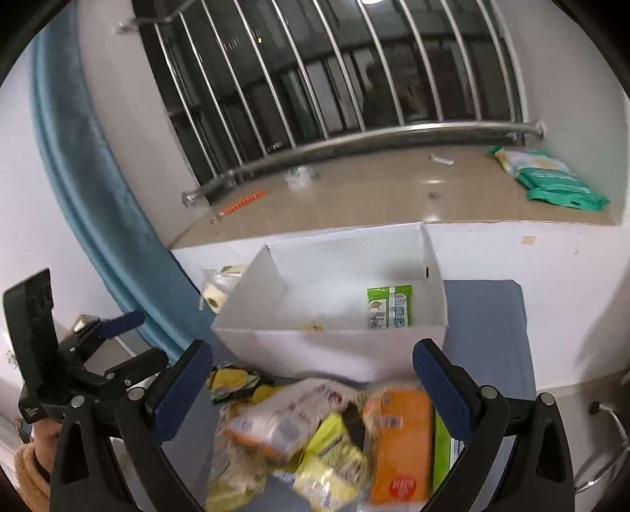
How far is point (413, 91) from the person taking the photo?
1.778ft

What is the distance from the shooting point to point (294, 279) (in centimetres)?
48.4

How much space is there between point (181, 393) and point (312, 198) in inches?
21.51

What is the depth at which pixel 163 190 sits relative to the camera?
2.267ft

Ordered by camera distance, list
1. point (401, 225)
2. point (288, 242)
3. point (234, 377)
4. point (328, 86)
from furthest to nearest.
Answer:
point (328, 86)
point (288, 242)
point (401, 225)
point (234, 377)

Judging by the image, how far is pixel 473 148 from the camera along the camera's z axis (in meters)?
0.59

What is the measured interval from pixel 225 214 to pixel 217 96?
527 mm

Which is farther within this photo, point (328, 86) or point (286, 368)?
point (328, 86)

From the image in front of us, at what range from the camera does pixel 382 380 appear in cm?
28.1

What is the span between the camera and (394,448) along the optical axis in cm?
17.2

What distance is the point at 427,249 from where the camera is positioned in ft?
1.04

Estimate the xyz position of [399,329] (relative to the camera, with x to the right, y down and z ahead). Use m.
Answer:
(0.084, 0.054, 0.213)

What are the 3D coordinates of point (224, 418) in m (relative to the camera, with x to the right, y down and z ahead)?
(-0.110, 0.187, 0.256)

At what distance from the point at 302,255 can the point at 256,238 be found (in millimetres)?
118

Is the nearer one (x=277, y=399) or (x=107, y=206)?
(x=277, y=399)

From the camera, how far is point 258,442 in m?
0.18

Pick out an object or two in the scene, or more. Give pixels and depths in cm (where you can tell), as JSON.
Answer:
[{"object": "orange packet", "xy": [402, 437], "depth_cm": 18.0}, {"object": "green snack packet", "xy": [390, 306], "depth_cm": 37.8}, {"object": "white open box", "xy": [315, 347], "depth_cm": 26.1}, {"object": "blue curtain", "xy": [91, 166]}]

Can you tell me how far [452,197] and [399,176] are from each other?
182 mm
